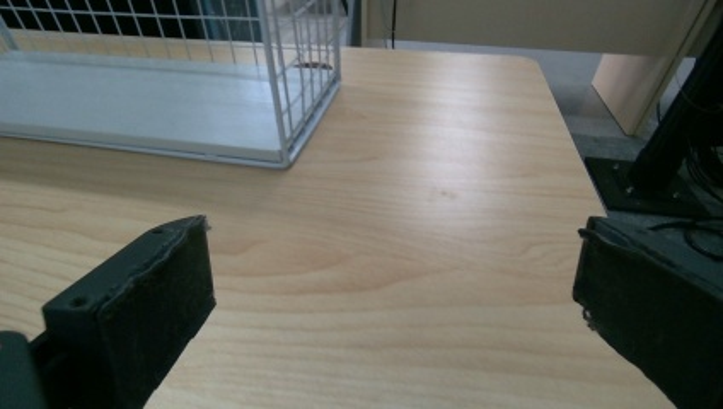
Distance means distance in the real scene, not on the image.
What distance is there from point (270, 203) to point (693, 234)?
1.467 m

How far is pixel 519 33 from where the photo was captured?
1.471 metres

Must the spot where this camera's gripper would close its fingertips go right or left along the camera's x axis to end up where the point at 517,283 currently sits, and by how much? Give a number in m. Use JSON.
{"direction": "right", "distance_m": 0.074}

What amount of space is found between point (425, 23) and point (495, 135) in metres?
1.417

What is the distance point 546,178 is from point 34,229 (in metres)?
0.340

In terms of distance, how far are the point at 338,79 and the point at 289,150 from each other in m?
0.140

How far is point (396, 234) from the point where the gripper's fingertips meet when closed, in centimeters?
11.1

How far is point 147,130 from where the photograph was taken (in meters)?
0.289

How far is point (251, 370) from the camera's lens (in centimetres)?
16.2

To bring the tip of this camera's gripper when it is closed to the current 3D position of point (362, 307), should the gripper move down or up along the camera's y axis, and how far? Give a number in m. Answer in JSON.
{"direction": "down", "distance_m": 0.043}

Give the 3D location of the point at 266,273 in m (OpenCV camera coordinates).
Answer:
(-0.051, 0.037, 0.201)

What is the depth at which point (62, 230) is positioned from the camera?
22.9 cm

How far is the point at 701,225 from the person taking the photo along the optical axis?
1.204 metres

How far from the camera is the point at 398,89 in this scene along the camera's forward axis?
0.377m

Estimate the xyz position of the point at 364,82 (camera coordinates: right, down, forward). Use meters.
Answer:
(0.004, -0.130, 0.392)

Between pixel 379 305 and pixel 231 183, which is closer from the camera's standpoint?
pixel 379 305

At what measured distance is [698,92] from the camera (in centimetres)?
108.9

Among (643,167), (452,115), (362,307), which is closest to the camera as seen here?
(362,307)

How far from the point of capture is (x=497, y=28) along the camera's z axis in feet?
4.845

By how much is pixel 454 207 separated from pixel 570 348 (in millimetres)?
103

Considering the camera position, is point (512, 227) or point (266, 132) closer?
point (512, 227)

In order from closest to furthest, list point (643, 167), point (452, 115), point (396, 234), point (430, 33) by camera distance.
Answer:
point (396, 234)
point (452, 115)
point (643, 167)
point (430, 33)

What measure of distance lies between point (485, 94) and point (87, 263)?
35.1 centimetres

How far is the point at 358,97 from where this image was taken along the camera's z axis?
0.363 meters

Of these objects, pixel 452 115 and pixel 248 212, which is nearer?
pixel 248 212

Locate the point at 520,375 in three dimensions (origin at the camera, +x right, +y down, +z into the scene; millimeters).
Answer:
(69, 73, 158)

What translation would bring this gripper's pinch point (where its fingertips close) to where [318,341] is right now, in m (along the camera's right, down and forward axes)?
(-0.028, 0.055, 0.059)
